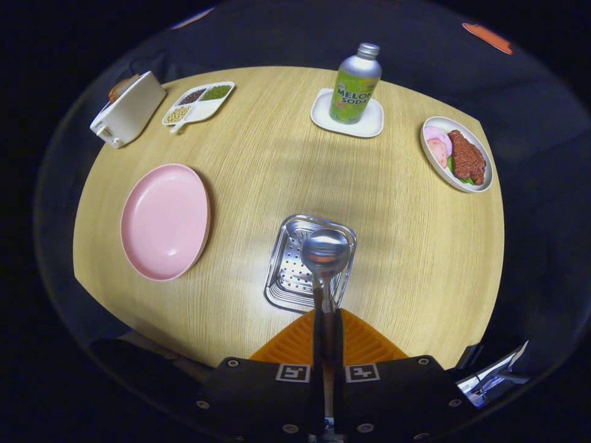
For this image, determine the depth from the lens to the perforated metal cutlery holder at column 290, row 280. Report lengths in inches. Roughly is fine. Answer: ~11 inches
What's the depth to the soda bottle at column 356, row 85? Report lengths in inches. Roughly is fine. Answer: ~8 inches
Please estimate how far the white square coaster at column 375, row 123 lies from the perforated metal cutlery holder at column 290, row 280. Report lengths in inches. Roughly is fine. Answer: ~14 inches
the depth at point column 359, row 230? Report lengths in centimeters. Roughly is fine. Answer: ~29 centimeters
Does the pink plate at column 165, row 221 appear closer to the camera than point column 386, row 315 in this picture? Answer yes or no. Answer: no
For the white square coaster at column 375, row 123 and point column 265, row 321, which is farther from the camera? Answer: the white square coaster at column 375, row 123
